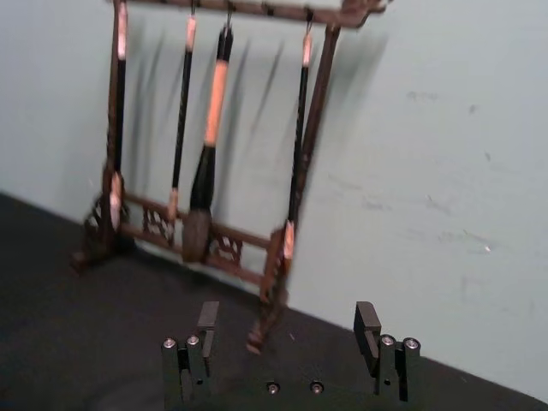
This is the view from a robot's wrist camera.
| point (429, 283) depth from viewpoint | 36.6cm |
| point (401, 239)–point (16, 259) distance | 47.8cm |
| point (16, 259) range from camera | 43.4cm |
| point (348, 302) distance to camera | 40.7cm |
| camera-to-point (313, 161) distance | 38.6cm |
